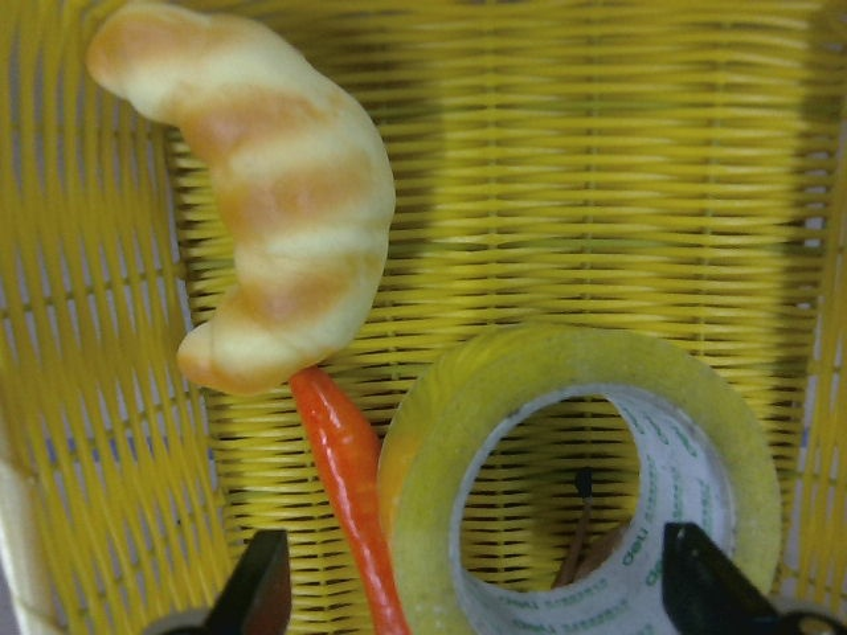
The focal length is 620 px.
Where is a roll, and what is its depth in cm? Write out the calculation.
Pixel: (707, 472)
Opposite edges: (379, 479), (776, 479)
Size in pixels = 776 − 379 = 397 px
Actual size ≈ 11.2 cm
Depth = focal length × actual size ÷ size in pixels = 620 × 11.2 ÷ 397 = 17.5 cm
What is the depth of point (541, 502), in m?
0.227
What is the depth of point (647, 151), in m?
0.192
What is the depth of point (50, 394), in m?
0.169
